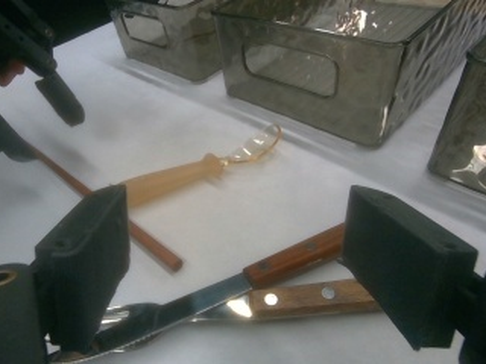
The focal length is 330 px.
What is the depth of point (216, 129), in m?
0.282
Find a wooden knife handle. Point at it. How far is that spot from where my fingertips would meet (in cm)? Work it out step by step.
Where the fingertips would meet: pixel (232, 201), depth ~ 11.2 cm
Wooden knife handle: pixel (316, 251), depth ~ 16.9 cm
Ahead = object depth - fingertip depth = 16.9 - 11.2 = 5.7 cm
Right of the fingertips ~ 4.8 cm
Down from the fingertips ~ 2.9 cm
Distance = sqrt(ahead**2 + right**2 + down**2) = sqrt(5.7**2 + 4.8**2 + 2.9**2) = 8.0 cm
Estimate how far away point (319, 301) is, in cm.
15.2
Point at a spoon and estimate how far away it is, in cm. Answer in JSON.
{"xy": [160, 182], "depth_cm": 23.4}
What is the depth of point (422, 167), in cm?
21.2
